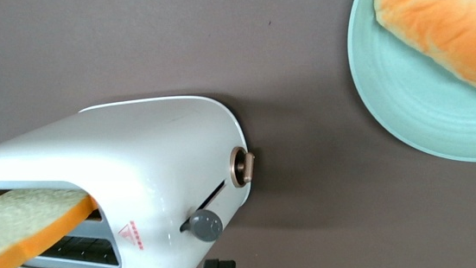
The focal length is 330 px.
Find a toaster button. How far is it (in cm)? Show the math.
Pixel: (205, 225)
Endpoints: (192, 214), (219, 235)
Span in pixels = sqrt((219 - 192)^2 + (235 - 214)^2) = 34 px
Real span ≈ 2.3 cm
Distance from the camera = focal length * real span / span in pixels = 330 * 2.3 / 34 = 22.3 cm
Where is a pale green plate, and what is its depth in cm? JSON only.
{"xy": [396, 109], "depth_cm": 28.2}
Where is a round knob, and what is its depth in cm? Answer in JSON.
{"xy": [241, 167], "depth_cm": 31.8}
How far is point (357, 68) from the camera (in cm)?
26.9
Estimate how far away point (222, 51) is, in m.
0.323
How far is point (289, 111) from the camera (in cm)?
32.6
